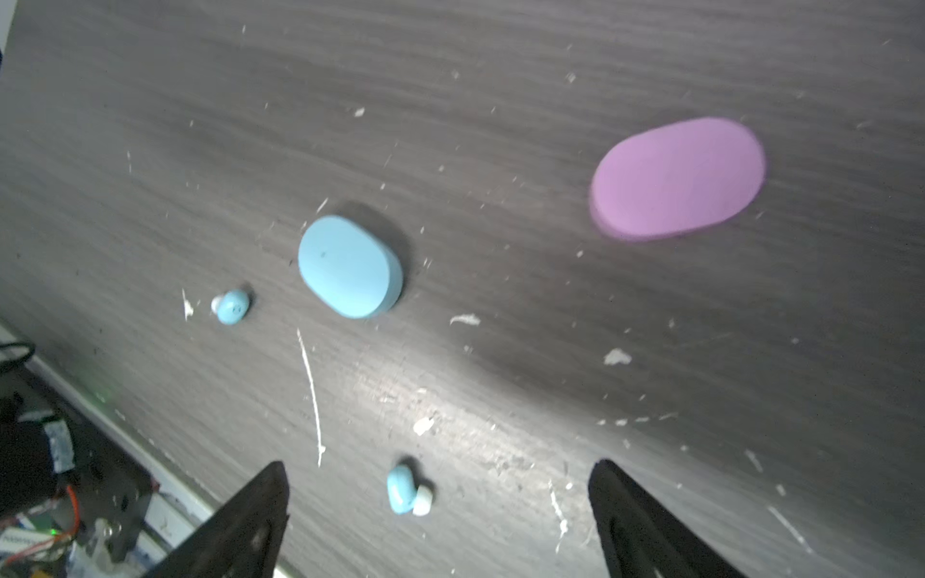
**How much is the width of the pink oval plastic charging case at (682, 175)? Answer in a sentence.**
Width-wise, the pink oval plastic charging case at (682, 175) comes in at 4.2 cm.

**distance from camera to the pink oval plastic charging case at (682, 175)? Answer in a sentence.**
The camera sees the pink oval plastic charging case at (682, 175) at a depth of 12.7 cm.

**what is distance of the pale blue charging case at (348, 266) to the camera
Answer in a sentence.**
From the viewpoint of this photo, the pale blue charging case at (348, 266) is 16.7 cm away.

